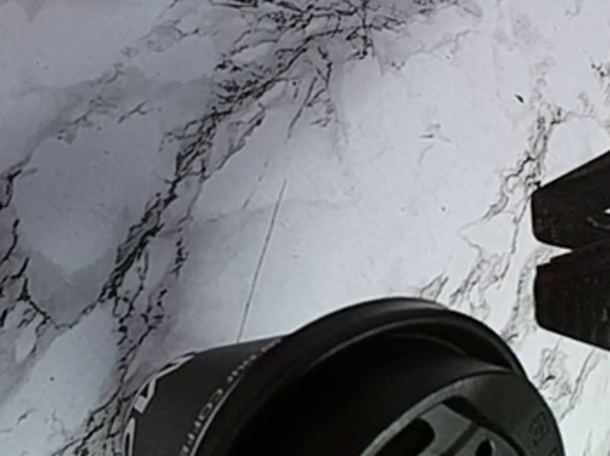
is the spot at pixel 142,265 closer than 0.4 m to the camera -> yes
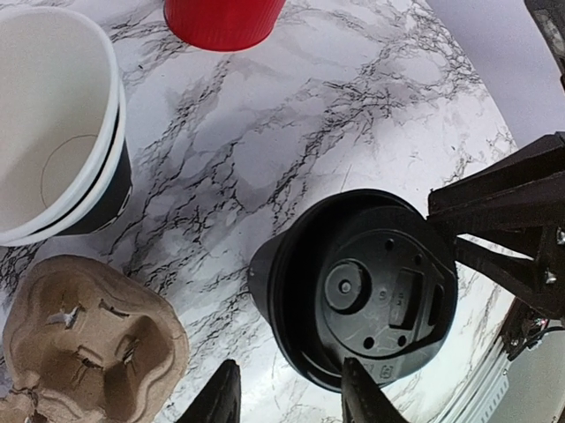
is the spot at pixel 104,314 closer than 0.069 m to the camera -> no
